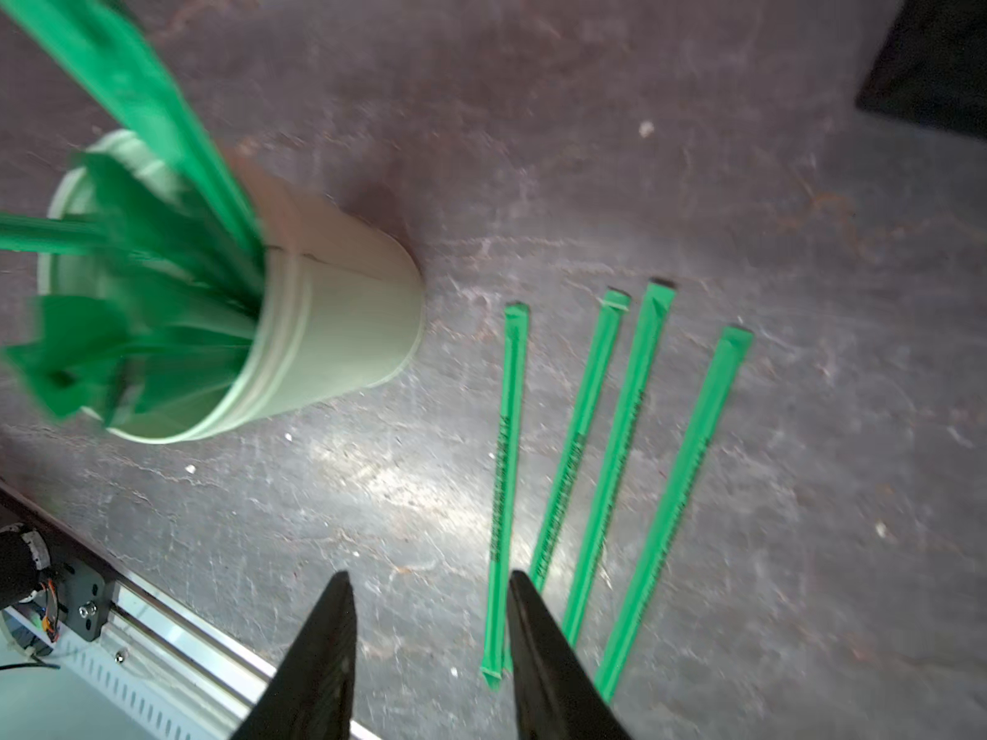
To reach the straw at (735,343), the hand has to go right.
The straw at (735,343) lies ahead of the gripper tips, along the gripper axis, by 14.7 centimetres.
